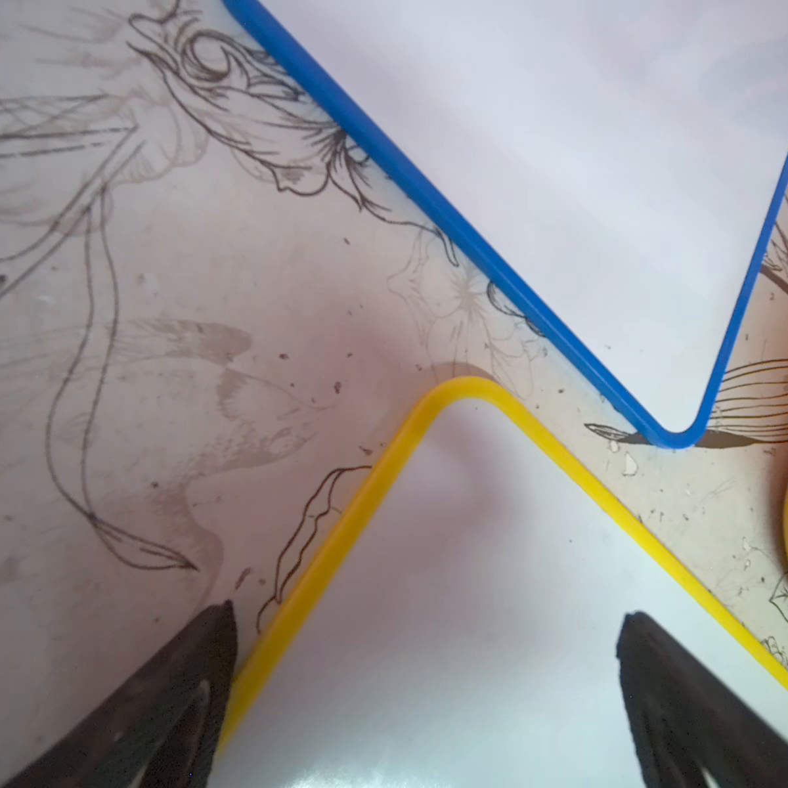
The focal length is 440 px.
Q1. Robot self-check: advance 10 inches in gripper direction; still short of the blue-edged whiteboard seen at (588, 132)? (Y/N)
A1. N

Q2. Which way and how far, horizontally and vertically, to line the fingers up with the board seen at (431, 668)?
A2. 0.0 inches right and 0.9 inches down

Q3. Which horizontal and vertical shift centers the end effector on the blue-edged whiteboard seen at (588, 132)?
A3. 2.2 inches right and 3.6 inches up

